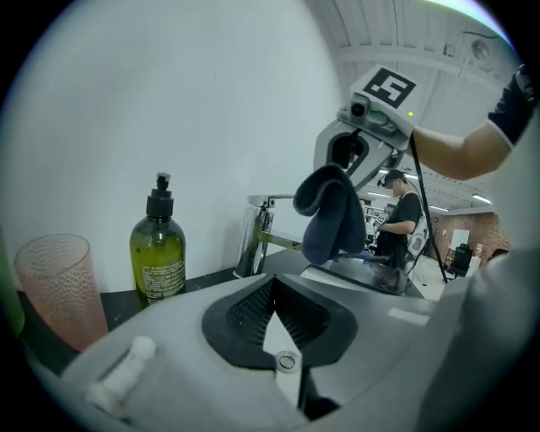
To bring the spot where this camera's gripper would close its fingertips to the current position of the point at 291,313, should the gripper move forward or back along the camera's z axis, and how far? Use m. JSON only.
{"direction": "back", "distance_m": 0.028}

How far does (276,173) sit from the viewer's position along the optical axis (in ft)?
1.169

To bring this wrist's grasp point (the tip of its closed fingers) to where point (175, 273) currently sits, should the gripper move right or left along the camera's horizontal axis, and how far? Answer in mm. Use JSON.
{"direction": "left", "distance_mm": 101}

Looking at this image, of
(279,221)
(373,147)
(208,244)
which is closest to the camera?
(373,147)

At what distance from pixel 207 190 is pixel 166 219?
0.117m

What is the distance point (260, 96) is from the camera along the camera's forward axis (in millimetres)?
240

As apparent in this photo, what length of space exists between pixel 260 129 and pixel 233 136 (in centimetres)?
8.4

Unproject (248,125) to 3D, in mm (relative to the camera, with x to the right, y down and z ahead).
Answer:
(-50, -193, 242)

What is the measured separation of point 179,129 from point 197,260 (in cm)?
22.3

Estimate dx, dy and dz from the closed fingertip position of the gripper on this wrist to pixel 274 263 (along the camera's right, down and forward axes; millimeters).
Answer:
(1, 88, 237)

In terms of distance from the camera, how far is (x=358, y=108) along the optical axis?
111mm

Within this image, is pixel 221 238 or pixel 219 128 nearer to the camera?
pixel 219 128

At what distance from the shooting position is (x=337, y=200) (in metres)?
0.105

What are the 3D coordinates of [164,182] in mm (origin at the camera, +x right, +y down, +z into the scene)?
(-97, -28, 93)

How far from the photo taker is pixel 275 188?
1.211ft

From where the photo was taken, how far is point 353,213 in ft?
0.350

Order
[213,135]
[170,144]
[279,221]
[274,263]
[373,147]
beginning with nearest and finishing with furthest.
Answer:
[373,147] → [170,144] → [213,135] → [274,263] → [279,221]

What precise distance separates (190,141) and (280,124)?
0.264m

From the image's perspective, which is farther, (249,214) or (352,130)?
(249,214)

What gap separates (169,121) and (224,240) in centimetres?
23.2

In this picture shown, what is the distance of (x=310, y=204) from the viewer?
11.4cm

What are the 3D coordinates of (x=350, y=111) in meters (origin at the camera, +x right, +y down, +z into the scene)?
(0.100, -0.130, 0.120)

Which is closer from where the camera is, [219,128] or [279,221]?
[219,128]

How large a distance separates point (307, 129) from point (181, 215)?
532 millimetres

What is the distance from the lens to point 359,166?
126 mm

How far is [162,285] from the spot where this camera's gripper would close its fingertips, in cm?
11.2

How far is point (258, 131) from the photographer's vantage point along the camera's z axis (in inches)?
10.57
